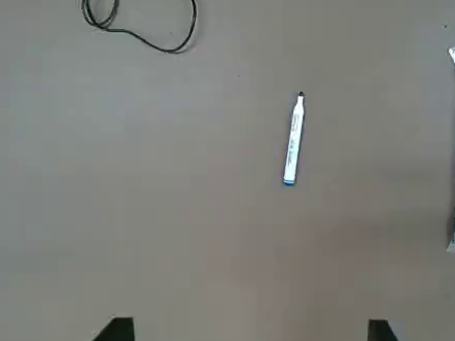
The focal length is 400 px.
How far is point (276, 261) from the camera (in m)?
0.626
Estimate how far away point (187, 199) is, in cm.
61.4
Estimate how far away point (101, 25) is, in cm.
57.5
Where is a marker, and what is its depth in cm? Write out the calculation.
Pixel: (299, 110)
Edge pixels: (288, 184), (301, 91)
Span in pixels = √((301 − 288)² + (184 − 91)²) = 94 px
Real span ≈ 13.7 cm
Depth = focal length × real span ÷ span in pixels = 400 × 13.7 ÷ 94 = 58.3 cm
